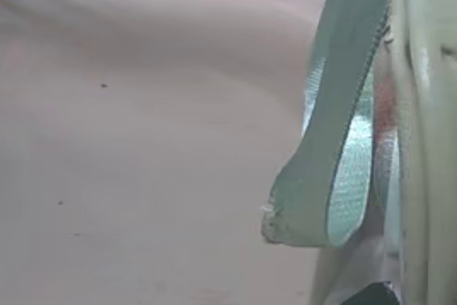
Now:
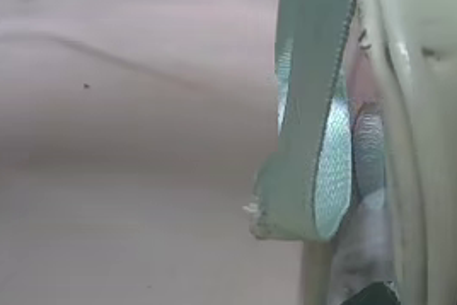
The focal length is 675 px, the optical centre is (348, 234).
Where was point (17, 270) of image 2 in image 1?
[19, 263]
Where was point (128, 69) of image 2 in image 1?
[153, 65]
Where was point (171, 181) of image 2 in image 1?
[180, 189]
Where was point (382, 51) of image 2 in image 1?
moved
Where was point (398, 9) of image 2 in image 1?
moved
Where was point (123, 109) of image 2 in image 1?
[142, 108]
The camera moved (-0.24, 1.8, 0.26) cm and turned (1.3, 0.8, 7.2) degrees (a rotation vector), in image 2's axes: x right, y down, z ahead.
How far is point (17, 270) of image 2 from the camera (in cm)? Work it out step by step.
In image 1: (19, 263)
Lens distortion: small
With the camera's turn undone = (19, 263) rotated by (-1.3, -0.8, -7.2) degrees = (14, 321)
Parallax in y = 321 - 270 = 51 px
Pixels from centre = 321 - 234 = 87 px
Depth = (focal length * move down - pixels from centre * move ahead) / parallax = (675 * 1.8 - 87 * 0.26) / 51 = (1215 - 22.62) / 51 = 1192.38 / 51 = 23.4 cm
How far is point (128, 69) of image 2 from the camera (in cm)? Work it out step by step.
In image 1: (153, 65)
Lens distortion: small
With the camera's turn undone = (153, 65) rotated by (-1.3, -0.8, -7.2) degrees = (125, 107)
Parallax in y = 107 - 69 = 38 px
Pixels from centre = 107 - 234 = -127 px
Depth = (focal length * move down - pixels from centre * move ahead) / parallax = (675 * 1.8 - (-127) * 0.26) / 38 = (1215 - (-33.02)) / 38 = 1248.02 / 38 = 32.8 cm
